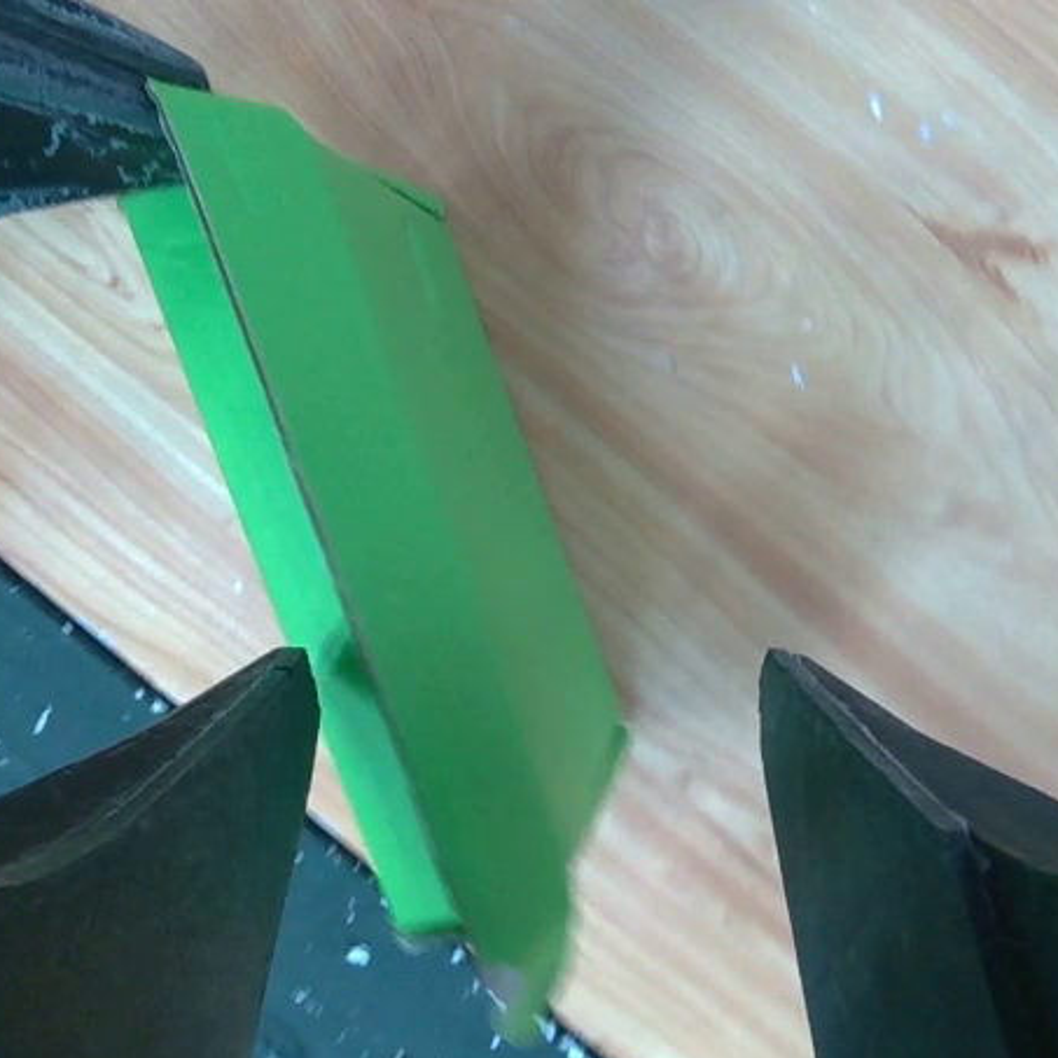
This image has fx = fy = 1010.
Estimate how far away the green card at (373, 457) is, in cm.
14.2
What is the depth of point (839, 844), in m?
0.105
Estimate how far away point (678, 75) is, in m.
0.202
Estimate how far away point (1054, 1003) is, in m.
0.061
